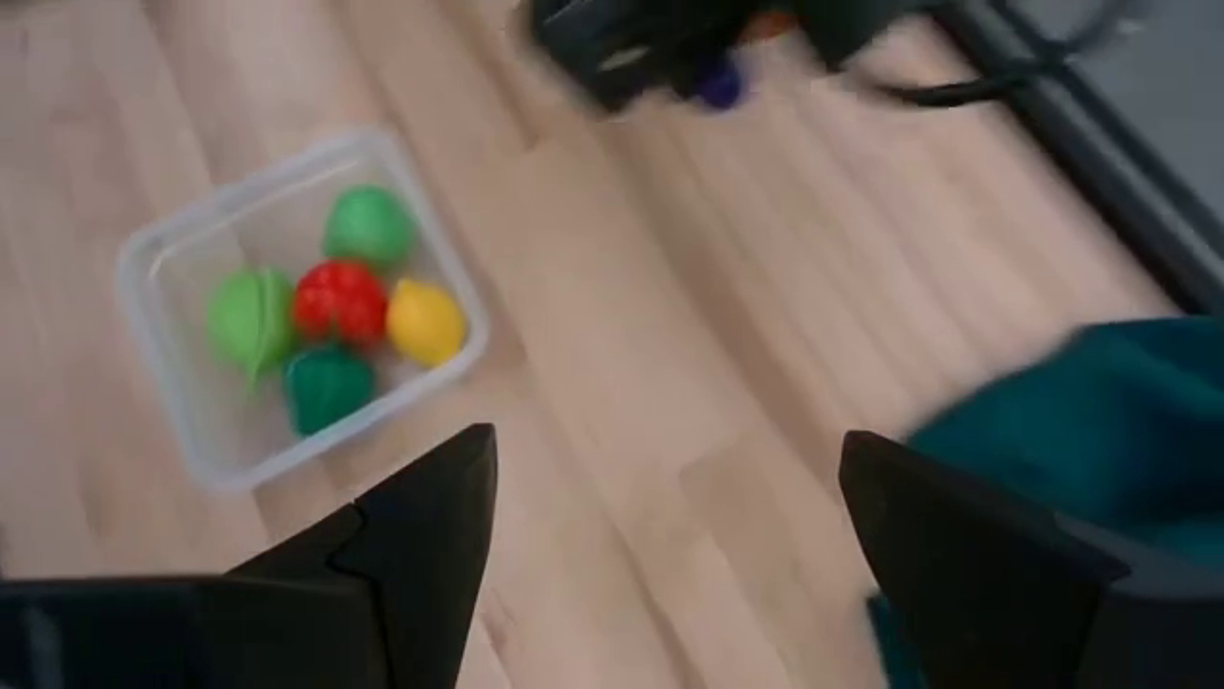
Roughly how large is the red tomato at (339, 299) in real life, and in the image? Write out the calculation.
Physical span: about 4.4 cm
Endpoints: (339, 261), (339, 337)
Apparent span = 337 - 261 = 76 px
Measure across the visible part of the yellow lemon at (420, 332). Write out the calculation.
Physical span: about 4.3 cm
Endpoints: (409, 355), (442, 290)
Apparent span = sqrt((442 - 409)^2 + (355 - 290)^2) = 73 px
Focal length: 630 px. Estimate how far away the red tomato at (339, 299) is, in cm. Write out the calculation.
Depth = focal length * physical span / apparent span = 630 * 4.4 / 76 = 36.5 cm
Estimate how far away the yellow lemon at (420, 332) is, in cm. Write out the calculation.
Depth = focal length * physical span / apparent span = 630 * 4.3 / 73 = 37.1 cm
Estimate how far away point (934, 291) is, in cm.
41.3
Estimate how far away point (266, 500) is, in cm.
37.5
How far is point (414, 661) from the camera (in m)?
0.071
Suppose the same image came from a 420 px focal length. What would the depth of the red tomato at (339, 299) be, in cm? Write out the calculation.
Depth = focal length * physical span / apparent span = 420 * 4.4 / 76 = 24.3 cm
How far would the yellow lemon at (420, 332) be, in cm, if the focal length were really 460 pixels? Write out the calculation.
Depth = focal length * physical span / apparent span = 460 * 4.3 / 73 = 27.1 cm
